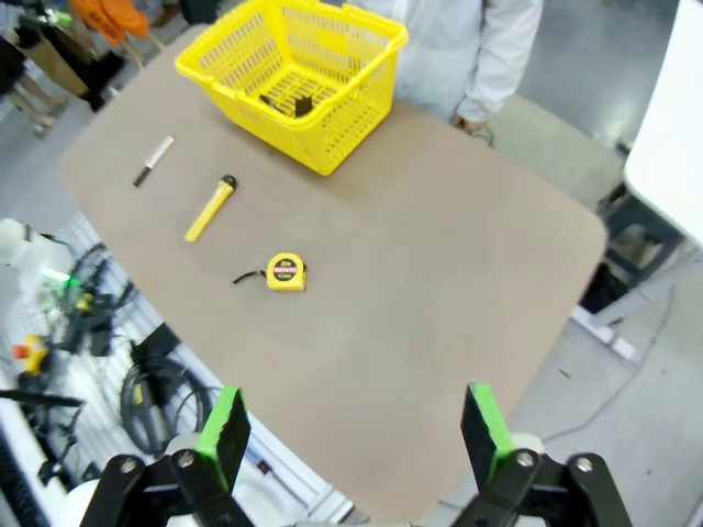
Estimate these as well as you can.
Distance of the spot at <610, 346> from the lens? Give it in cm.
131.9
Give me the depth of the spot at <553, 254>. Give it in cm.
57.9
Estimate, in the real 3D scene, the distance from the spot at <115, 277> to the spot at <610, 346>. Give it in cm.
168.0
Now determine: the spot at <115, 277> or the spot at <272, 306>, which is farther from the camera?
spot at <115, 277>
